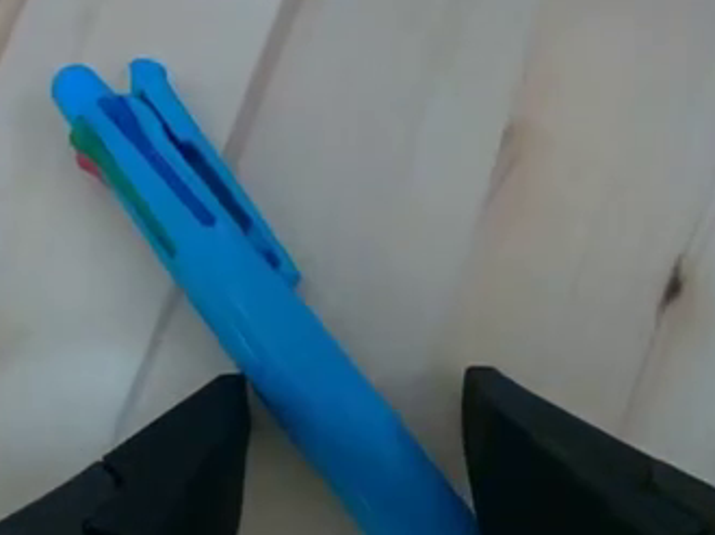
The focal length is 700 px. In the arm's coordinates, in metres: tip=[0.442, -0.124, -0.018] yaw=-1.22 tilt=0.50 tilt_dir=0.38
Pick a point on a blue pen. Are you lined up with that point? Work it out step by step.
Blue pen: pixel (248, 302)
Spot straight below the gripper: (358, 408)
Offset right in the picture ≈ -0.015 m
Offset up in the picture ≈ 0.014 m
Picture right, in the arm's axes = (cos(yaw), sin(yaw)) = (cos(-1.22), sin(-1.22)) = (0.344, -0.939)
Picture up, in the arm's axes = (-sin(yaw), cos(yaw)) = (0.939, 0.344)
Move = offset right · picture right + offset up · picture up = -0.015 · (0.344, -0.939) + 0.014 · (0.939, 0.344) = (0.008, 0.019) m
Target = tip + move = (0.442, -0.124) + (0.008, 0.019) = (0.450, -0.105) m
Length of the move = √(0.008² + 0.019²) = 0.021 m
Lined up (within 0.02 m)? 0.021 ≥ 0.02, so no
